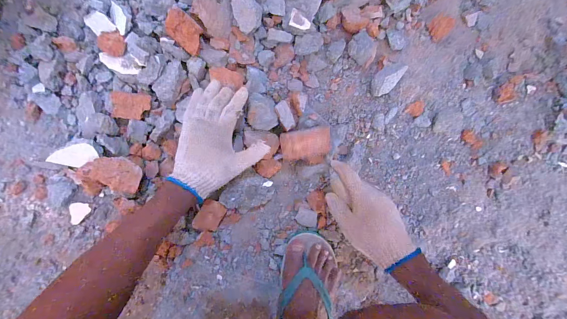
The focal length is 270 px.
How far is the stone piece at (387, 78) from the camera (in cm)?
54.5
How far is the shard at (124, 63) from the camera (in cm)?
44.0
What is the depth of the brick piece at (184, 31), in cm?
42.6
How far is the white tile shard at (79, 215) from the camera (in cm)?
46.4
